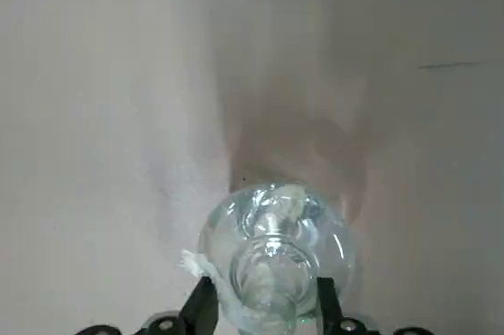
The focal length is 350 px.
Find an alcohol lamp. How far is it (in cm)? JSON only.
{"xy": [273, 262], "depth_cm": 15.8}
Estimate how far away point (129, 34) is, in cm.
18.5
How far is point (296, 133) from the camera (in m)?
0.197
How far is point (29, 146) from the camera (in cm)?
20.8
